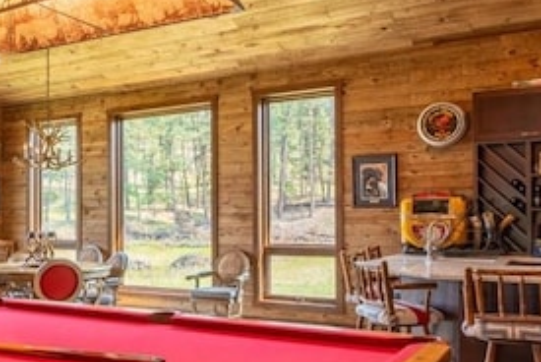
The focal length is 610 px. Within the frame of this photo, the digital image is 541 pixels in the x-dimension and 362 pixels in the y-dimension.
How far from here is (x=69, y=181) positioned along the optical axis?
8.07 m

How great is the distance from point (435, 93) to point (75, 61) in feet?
13.3

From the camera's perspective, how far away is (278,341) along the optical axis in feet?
7.16

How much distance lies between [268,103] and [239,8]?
4395mm

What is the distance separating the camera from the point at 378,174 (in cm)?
645

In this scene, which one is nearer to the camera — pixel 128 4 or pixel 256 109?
pixel 128 4

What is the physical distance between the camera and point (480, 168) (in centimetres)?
599

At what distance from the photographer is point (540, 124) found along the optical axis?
566 centimetres

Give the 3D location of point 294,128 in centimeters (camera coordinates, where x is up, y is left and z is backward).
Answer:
(58, -24, -700)

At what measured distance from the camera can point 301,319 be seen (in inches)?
262

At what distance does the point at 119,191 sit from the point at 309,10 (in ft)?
11.5

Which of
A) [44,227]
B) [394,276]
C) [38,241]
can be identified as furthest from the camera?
[44,227]

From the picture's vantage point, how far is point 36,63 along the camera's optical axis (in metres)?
7.21

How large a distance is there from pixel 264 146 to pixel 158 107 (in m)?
1.50

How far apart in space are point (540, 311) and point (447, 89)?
288 centimetres

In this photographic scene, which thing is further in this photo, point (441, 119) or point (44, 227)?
point (44, 227)

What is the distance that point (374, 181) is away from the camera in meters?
6.47

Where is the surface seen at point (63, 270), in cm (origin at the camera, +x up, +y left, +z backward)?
(-66, 152, -428)

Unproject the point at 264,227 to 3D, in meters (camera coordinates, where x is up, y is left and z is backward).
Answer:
(-0.54, 0.09, -7.00)

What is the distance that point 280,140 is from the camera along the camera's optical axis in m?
7.05

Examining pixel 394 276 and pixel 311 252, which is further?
pixel 311 252

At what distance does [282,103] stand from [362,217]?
162 centimetres

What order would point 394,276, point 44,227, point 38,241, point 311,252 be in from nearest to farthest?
point 394,276
point 38,241
point 311,252
point 44,227
